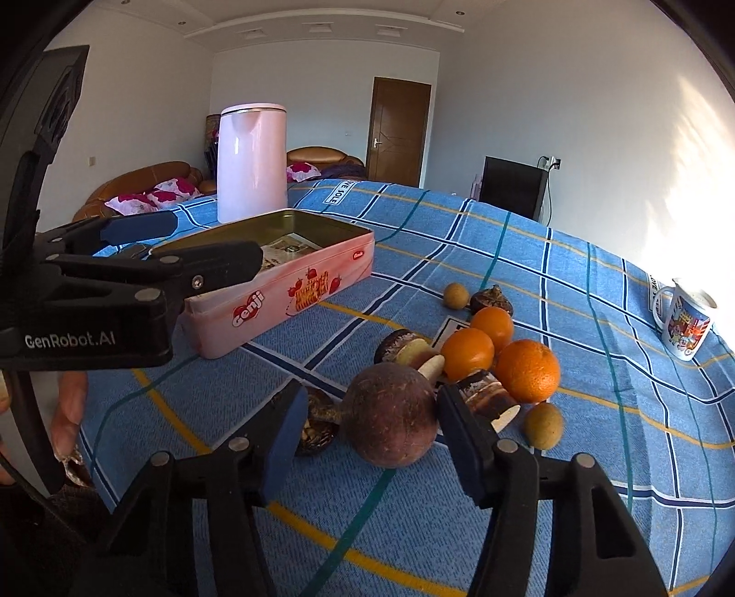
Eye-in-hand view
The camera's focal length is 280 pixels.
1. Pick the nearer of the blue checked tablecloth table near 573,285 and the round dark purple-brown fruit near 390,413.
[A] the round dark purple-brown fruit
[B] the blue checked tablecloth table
A
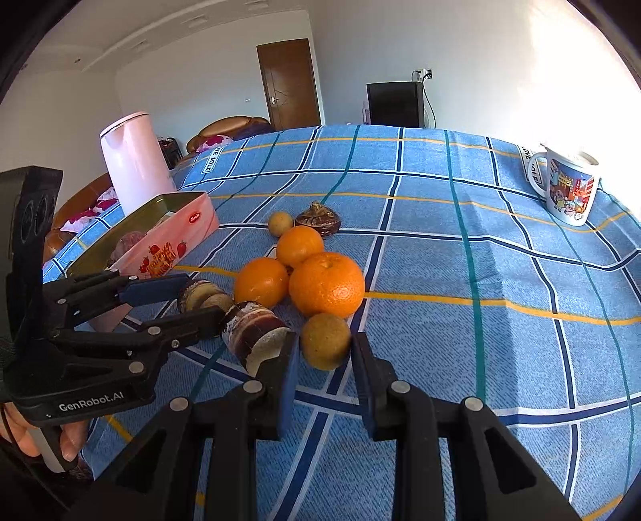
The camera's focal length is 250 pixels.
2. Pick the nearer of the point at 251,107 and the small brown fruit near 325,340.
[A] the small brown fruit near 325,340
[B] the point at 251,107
A
